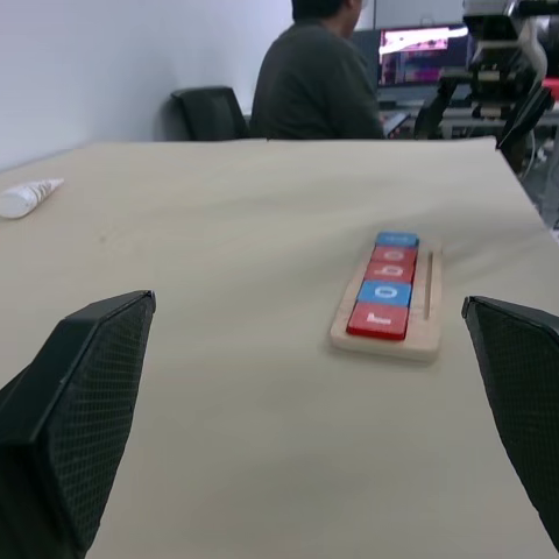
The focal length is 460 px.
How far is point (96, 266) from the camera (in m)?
0.363
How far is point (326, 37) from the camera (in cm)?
98.2
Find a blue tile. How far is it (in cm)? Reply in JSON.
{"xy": [375, 291], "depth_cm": 28.2}
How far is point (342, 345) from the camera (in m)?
0.245
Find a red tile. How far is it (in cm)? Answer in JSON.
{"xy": [373, 320], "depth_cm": 25.0}
